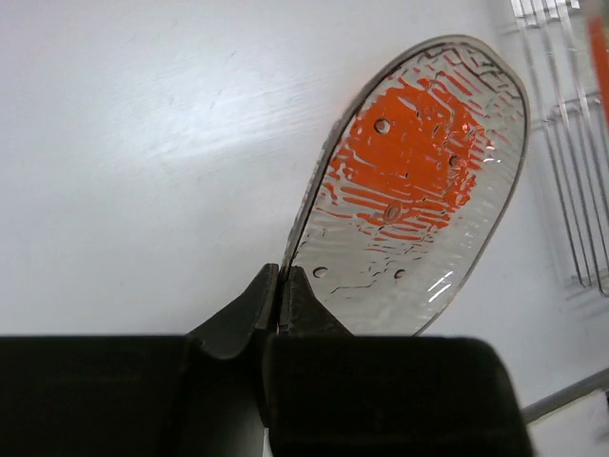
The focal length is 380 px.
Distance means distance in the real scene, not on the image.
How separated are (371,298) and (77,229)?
0.26 m

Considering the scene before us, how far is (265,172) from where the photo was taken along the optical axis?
0.35 m

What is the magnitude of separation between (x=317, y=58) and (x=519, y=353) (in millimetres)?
400

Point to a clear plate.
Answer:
(409, 190)

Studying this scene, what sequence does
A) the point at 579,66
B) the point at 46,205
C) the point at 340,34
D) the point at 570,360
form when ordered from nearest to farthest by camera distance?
the point at 46,205 < the point at 340,34 < the point at 579,66 < the point at 570,360

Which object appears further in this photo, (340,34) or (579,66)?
(579,66)

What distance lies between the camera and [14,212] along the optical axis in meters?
0.31

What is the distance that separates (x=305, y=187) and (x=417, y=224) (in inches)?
7.30

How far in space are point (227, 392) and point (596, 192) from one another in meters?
0.54

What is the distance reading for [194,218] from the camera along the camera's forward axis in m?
0.34

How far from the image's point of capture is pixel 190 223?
1.113ft

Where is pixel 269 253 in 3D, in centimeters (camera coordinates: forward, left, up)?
(35.8, 2.6, -2.1)

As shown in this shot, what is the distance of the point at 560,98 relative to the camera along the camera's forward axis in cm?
41.8

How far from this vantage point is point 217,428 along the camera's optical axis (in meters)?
0.05

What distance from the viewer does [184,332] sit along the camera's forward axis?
346 mm

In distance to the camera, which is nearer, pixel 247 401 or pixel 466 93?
pixel 247 401

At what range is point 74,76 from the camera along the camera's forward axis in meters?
0.31

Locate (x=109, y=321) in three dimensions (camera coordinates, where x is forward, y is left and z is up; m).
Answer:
(0.331, 0.167, -0.079)
